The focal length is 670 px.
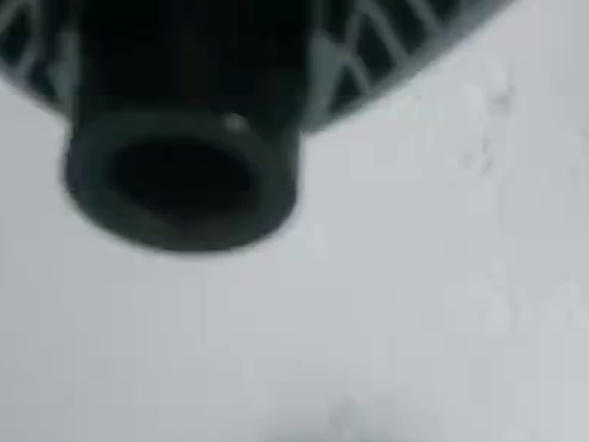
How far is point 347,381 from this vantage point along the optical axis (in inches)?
11.18

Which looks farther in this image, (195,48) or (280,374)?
(280,374)

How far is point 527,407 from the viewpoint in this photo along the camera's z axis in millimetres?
280

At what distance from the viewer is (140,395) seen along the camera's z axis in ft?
0.939

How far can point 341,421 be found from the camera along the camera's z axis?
0.282 metres

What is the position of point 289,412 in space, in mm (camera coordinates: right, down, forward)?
(-2, 80, 283)

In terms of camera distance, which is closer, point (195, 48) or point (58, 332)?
point (195, 48)

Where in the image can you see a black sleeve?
(183, 165)

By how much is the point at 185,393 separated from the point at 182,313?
0.033m

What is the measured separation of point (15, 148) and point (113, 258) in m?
0.065

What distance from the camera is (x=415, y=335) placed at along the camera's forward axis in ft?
0.938

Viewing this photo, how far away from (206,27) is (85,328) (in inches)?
10.03

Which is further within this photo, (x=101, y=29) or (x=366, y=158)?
(x=366, y=158)

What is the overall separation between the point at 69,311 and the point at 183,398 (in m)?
0.061

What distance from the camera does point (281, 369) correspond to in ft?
0.938

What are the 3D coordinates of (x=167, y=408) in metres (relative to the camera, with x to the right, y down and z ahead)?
(-0.053, 0.078, 0.285)

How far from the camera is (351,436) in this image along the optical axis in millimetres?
281

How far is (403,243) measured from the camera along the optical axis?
0.291 metres
